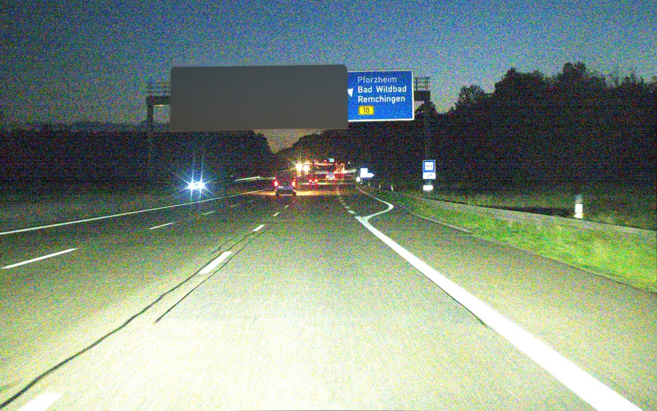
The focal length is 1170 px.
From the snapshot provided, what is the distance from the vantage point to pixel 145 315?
12.9 m

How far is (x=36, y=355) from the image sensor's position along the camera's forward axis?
9.95 m

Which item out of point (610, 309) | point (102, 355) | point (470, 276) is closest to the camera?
point (102, 355)

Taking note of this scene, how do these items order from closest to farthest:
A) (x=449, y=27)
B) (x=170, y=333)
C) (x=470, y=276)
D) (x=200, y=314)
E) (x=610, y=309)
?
(x=170, y=333), (x=200, y=314), (x=610, y=309), (x=470, y=276), (x=449, y=27)

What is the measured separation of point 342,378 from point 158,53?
72736 mm

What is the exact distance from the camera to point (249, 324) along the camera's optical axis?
12238 mm

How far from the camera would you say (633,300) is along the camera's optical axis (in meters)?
15.1

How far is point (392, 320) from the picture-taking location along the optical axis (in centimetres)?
1288

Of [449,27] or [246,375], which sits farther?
[449,27]

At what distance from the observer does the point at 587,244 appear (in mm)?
22380

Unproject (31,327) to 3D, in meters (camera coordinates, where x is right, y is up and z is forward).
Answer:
(-2.94, -1.25, 11.68)

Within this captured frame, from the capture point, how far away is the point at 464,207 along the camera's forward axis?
1917 inches

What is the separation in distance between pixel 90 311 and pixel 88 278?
4.15 m

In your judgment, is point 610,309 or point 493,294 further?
point 493,294

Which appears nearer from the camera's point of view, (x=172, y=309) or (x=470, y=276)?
(x=172, y=309)

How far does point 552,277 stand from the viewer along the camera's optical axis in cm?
1864

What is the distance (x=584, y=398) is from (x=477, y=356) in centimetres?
205

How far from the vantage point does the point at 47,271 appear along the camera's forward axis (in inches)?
735

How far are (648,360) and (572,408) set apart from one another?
2.40 metres

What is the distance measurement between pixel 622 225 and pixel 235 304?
35.2 ft

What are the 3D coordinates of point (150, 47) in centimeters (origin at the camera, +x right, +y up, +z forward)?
(-1200, 1041, 7981)

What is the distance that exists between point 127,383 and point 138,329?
3130 mm

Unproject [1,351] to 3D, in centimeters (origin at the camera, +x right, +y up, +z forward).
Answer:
(-280, -128, 1012)
